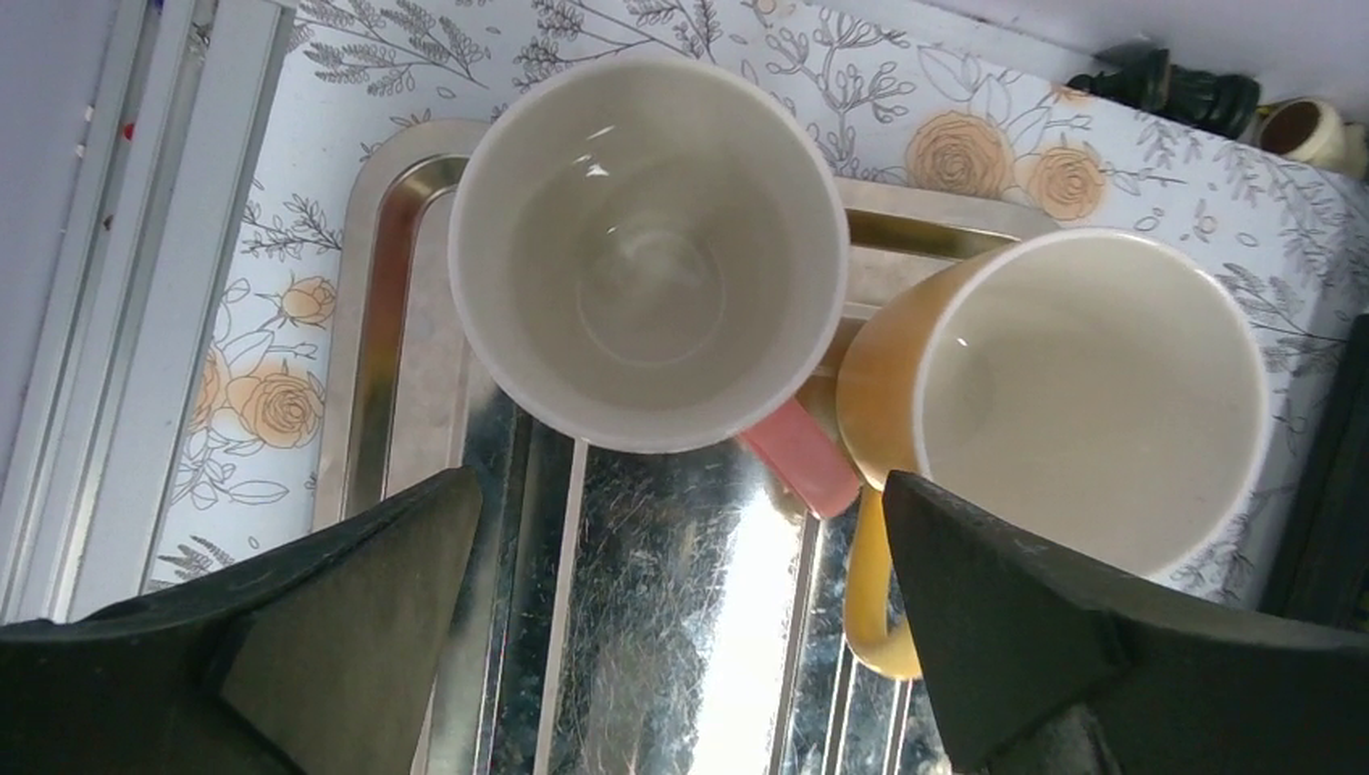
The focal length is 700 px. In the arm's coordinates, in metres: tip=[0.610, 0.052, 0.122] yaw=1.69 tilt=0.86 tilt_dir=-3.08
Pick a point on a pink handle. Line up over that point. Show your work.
Pink handle: at (787, 439)
Going straight down, the gripper lands at: (662, 444)
Gap right in the image ≈ 0.026 m
Gap up in the image ≈ 0.008 m
Image right, in the arm's axes = (cos(yaw), sin(yaw)) = (cos(1.69), sin(1.69)) = (-0.119, 0.993)
Image up, in the arm's axes = (-sin(yaw), cos(yaw)) = (-0.993, -0.119)
Move = gap right · image right + gap up · image up = 0.026 · (-0.119, 0.993) + 0.008 · (-0.993, -0.119) = (-0.011, 0.025) m
Target = tip + move = (0.610, 0.052) + (-0.011, 0.025) = (0.599, 0.077) m
Length of the move = √((-0.011)² + 0.025²) = 0.027 m
Lined up before the move (within 0.02 m)? 0.027 ≥ 0.02, so no
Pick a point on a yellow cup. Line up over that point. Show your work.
Yellow cup: at (1053, 386)
Going straight down, the gripper lands at: (662, 444)
Gap right in the image ≈ 0.117 m
Gap up in the image ≈ 0.020 m
Image right, in the arm's axes = (cos(yaw), sin(yaw)) = (cos(1.69), sin(1.69)) = (-0.119, 0.993)
Image up, in the arm's axes = (-sin(yaw), cos(yaw)) = (-0.993, -0.119)
Move = gap right · image right + gap up · image up = 0.117 · (-0.119, 0.993) + 0.020 · (-0.993, -0.119) = (-0.034, 0.114) m
Target = tip + move = (0.610, 0.052) + (-0.034, 0.114) = (0.576, 0.166) m
Length of the move = √((-0.034)² + 0.114²) = 0.119 m
Lined up before the move (within 0.02 m)? 0.119 ≥ 0.02, so no
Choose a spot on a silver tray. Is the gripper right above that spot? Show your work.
Silver tray: at (648, 654)
Going straight down, the gripper lands at: (662, 444)
Gap right in the image ≈ -0.006 m
Gap up in the image ≈ -0.077 m
Image right, in the arm's axes = (cos(yaw), sin(yaw)) = (cos(1.69), sin(1.69)) = (-0.119, 0.993)
Image up, in the arm's axes = (-sin(yaw), cos(yaw)) = (-0.993, -0.119)
Move = gap right · image right + gap up · image up = -0.006 · (-0.119, 0.993) + (-0.077) · (-0.993, -0.119) = (0.077, 0.003) m
Target = tip + move = (0.610, 0.052) + (0.077, 0.003) = (0.687, 0.055) m
Length of the move = √(0.077² + 0.003²) = 0.077 m
Lined up (within 0.02 m)? 0.077 ≥ 0.02, so no
